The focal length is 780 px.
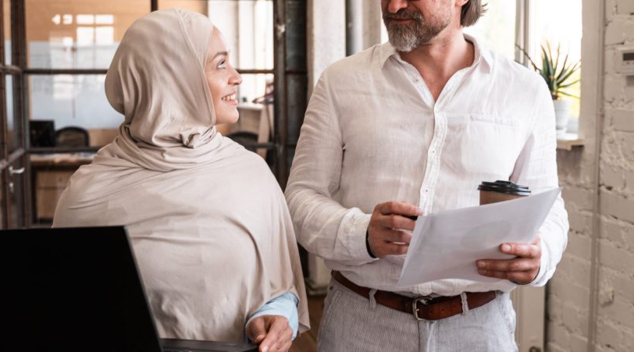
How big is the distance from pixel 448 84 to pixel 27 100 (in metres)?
4.05

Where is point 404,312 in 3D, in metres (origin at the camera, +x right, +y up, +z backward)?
(0.19, -0.29, -1.68)

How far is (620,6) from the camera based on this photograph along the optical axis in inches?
98.3

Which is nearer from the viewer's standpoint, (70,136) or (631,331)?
(631,331)

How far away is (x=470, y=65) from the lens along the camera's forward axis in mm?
1777

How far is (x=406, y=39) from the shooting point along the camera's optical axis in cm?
169

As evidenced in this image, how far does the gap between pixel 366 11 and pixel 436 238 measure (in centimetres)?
406

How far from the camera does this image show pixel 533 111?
68.8 inches

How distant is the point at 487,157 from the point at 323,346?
570 millimetres

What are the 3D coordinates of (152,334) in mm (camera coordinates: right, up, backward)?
(-230, -222, -1096)

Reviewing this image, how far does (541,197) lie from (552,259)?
381 mm

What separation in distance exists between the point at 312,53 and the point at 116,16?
1.35 metres

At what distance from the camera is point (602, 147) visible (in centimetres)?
265

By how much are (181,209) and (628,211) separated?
166 cm

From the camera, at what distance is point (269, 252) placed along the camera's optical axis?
1534 millimetres

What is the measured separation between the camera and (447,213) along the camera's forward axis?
126cm

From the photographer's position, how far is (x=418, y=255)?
1351 millimetres

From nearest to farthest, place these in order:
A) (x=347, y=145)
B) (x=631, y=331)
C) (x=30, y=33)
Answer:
1. (x=347, y=145)
2. (x=631, y=331)
3. (x=30, y=33)

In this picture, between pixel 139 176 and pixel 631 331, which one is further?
pixel 631 331

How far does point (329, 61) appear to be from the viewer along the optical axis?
17.7 feet

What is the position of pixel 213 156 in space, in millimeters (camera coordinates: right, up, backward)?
(-203, 38, -1522)

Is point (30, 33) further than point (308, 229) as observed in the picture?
Yes

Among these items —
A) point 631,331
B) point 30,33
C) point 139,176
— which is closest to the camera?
point 139,176
